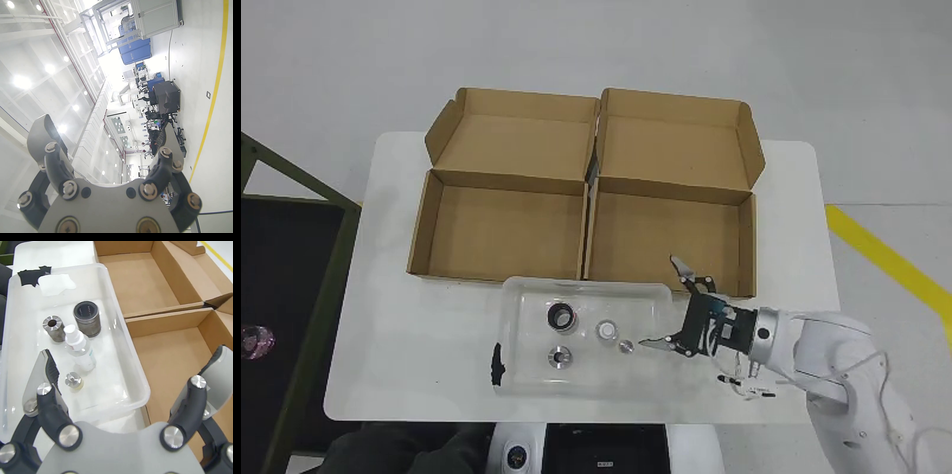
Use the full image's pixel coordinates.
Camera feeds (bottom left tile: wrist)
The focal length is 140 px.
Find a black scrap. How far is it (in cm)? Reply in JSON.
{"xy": [30, 275], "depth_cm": 27.9}
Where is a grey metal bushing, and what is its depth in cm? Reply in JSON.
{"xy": [51, 328], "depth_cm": 27.8}
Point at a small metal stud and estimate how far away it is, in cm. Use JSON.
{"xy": [73, 381], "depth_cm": 23.9}
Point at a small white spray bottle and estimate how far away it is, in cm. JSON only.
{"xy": [79, 347], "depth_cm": 20.7}
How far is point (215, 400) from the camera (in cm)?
8.3
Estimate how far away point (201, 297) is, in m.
0.331
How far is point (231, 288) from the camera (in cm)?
47.4
